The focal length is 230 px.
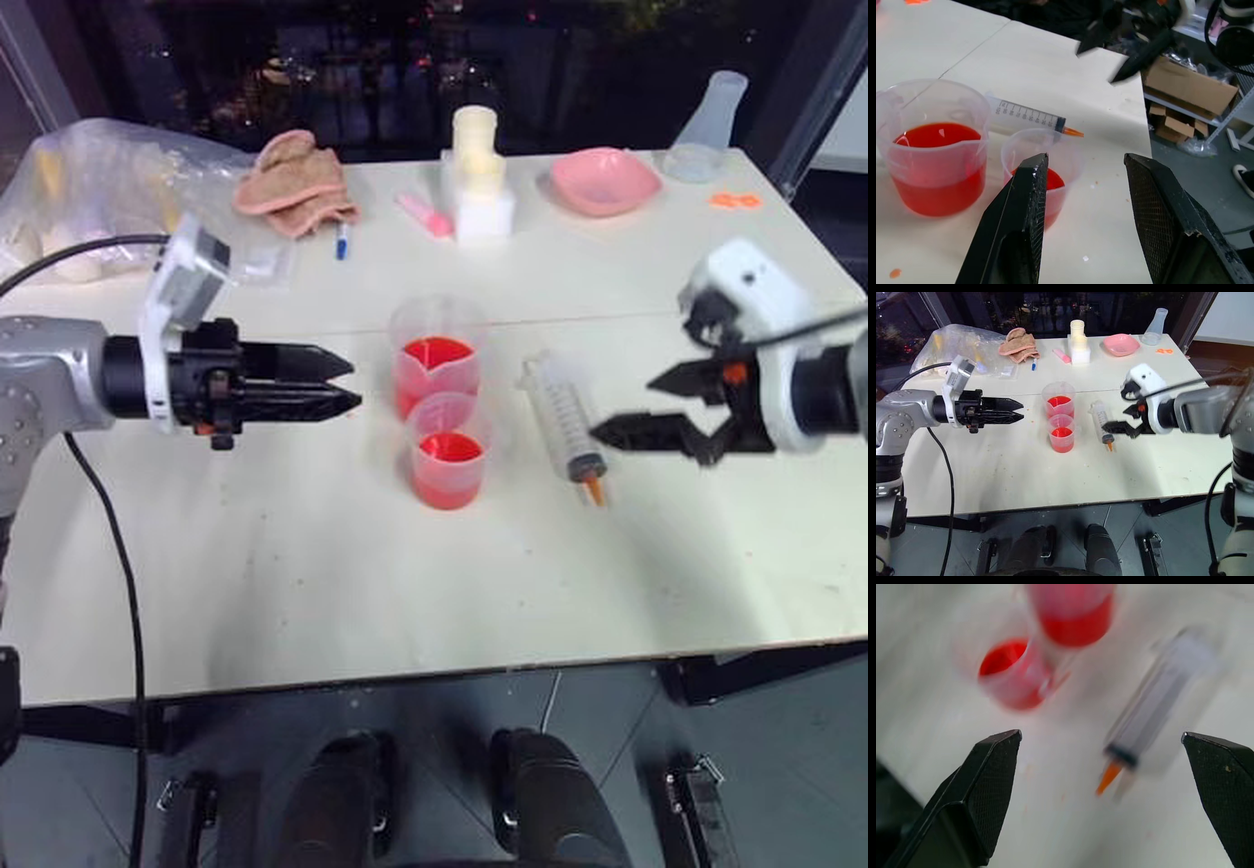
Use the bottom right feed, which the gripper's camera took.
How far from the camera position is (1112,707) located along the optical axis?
0.249 meters

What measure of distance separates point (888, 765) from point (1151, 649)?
33.2 centimetres

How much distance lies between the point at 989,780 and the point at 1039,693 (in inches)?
7.38

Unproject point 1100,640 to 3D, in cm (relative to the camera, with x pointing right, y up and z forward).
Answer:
(4.8, 10.1, 27.5)

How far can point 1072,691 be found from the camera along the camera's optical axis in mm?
263

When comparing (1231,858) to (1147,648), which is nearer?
(1231,858)

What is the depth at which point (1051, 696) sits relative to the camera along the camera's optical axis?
264 millimetres

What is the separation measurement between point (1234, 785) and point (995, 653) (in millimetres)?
221

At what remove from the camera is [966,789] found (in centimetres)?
6.0

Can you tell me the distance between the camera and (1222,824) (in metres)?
0.075

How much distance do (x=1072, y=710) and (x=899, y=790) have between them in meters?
0.216

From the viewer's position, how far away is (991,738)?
88 millimetres

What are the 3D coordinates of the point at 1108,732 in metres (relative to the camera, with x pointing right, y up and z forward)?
(0.049, -0.007, 0.242)

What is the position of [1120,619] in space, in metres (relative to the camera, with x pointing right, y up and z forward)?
(0.072, 0.128, 0.278)

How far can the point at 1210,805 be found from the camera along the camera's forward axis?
8.1cm

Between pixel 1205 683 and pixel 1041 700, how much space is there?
0.173 m

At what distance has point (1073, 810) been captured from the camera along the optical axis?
23.1cm

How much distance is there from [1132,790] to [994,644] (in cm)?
22.8

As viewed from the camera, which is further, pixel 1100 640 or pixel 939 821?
pixel 1100 640

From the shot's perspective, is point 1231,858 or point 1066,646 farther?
point 1066,646

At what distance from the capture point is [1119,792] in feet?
0.745
